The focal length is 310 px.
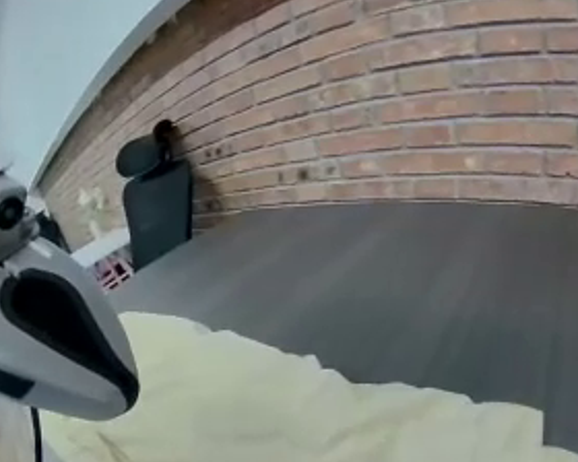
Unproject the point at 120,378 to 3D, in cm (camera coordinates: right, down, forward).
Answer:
(-9.7, 7.3, 16.1)

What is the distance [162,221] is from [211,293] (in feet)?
2.48

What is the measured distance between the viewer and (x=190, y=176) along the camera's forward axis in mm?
1116

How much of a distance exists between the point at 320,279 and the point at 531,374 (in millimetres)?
329

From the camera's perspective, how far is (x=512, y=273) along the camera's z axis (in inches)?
12.88

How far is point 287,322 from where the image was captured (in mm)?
390

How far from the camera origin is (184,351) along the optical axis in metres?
0.39

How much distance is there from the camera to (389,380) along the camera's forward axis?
241 millimetres

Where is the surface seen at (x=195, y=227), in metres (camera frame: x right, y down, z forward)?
(-0.403, -0.021, 1.435)

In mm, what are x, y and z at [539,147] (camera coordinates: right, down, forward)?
(457, -197, 488)

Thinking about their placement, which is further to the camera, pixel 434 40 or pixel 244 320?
pixel 434 40

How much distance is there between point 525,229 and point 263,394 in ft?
1.56

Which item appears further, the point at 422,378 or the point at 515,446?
the point at 422,378

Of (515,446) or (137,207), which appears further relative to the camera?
(137,207)

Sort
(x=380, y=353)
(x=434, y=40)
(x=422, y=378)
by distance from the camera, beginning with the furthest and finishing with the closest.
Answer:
(x=434, y=40) → (x=380, y=353) → (x=422, y=378)

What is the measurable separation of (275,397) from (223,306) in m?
0.25

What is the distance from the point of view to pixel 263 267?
595mm

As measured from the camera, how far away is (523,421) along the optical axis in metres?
0.13

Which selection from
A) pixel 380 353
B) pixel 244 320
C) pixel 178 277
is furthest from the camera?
pixel 178 277

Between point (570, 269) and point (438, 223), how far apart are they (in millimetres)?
273

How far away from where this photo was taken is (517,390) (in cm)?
17.6

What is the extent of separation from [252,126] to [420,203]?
55.6 cm

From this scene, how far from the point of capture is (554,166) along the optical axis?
47.6 centimetres
